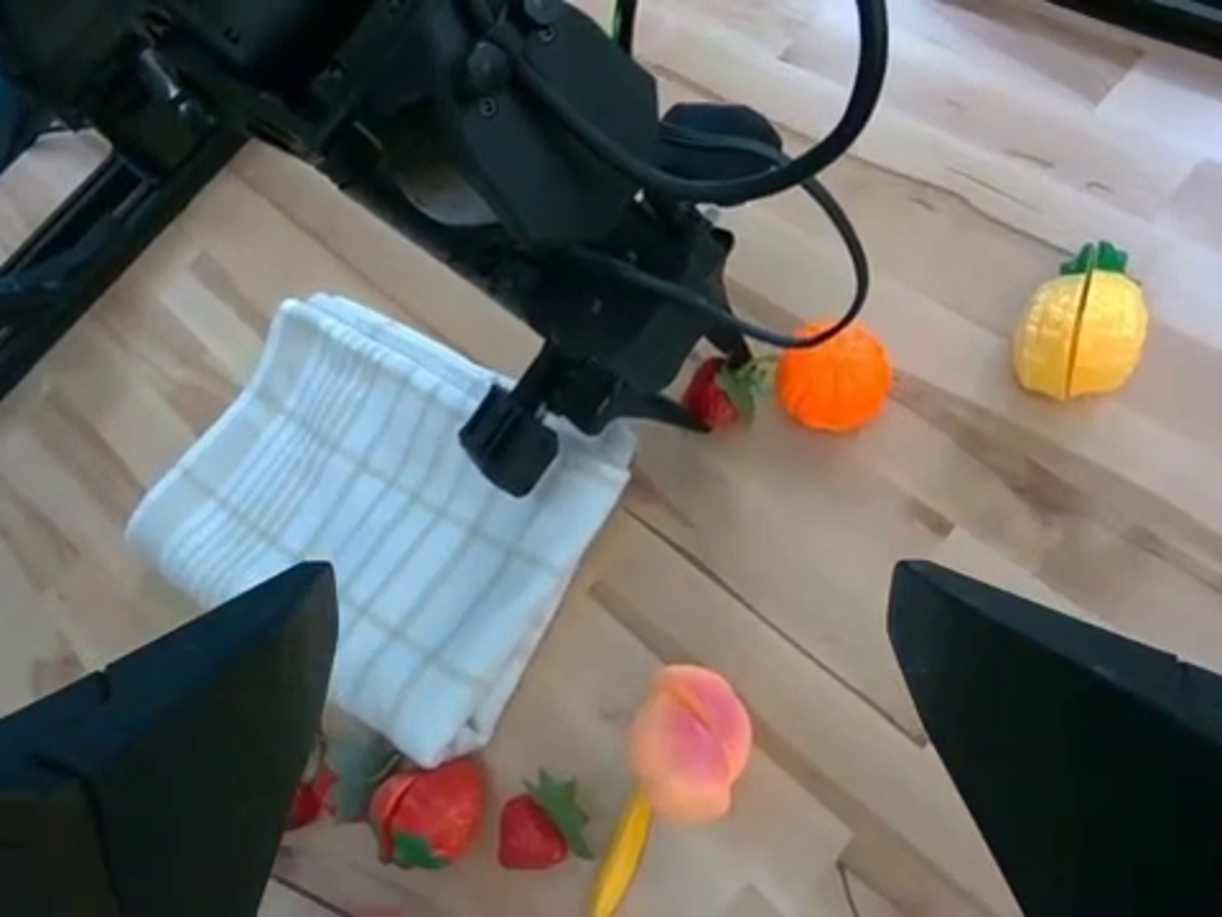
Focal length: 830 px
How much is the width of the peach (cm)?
5 centimetres
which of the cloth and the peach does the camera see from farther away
the cloth
